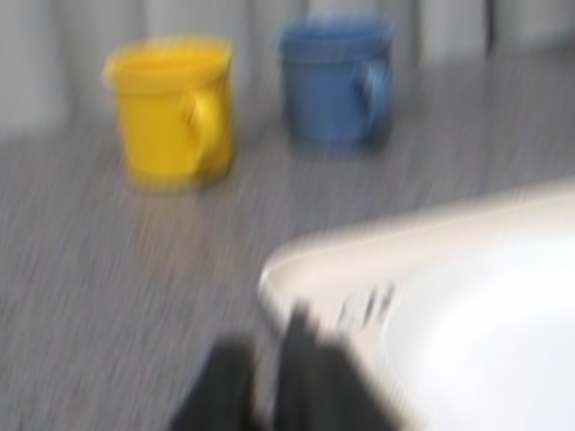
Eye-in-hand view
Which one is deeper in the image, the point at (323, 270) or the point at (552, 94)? The point at (552, 94)
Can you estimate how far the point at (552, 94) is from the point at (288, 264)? 30.4 cm
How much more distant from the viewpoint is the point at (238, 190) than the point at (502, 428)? 23.2 cm
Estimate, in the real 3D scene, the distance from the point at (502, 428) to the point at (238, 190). 27.1 cm
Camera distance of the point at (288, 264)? 50.9 cm
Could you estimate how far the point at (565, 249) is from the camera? 48.2 cm
